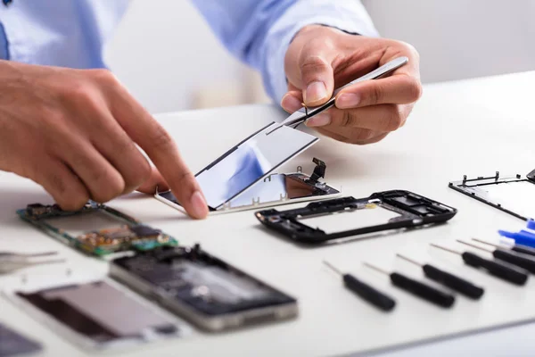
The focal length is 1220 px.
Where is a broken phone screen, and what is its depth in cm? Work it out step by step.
Position in the image: (102, 315)
Opposite edges: (18, 295), (180, 333)
Apparent span = √((180 - 18)² + (333 - 295)²) = 166 px
Real span ≈ 7.9 cm
Depth = focal length × real span / apparent span = 1220 × 7.9 / 166 = 58.1 cm
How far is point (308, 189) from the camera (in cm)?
81.5
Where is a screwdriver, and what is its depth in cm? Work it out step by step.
Position in the image: (490, 266)
Opposite edges: (431, 244), (527, 279)
Apparent span = √((527 - 431)² + (279 - 244)²) = 102 px
Real span ≈ 5.5 cm
Depth = focal length × real span / apparent span = 1220 × 5.5 / 102 = 65.8 cm
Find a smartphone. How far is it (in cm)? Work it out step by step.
Position in the image: (202, 287)
Opposite edges: (111, 262), (295, 314)
Apparent span = √((295 - 111)² + (314 - 262)²) = 191 px
Real span ≈ 9.4 cm
Depth = focal length × real span / apparent span = 1220 × 9.4 / 191 = 60.0 cm
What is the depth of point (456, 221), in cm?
75.1
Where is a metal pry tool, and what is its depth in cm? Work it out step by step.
Position in the image: (330, 103)
Opposite edges: (266, 133), (407, 58)
Apparent span = √((407 - 266)² + (133 - 58)²) = 160 px
Real span ≈ 11.5 cm
Depth = focal length × real span / apparent span = 1220 × 11.5 / 160 = 87.7 cm
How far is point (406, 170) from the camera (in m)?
0.883
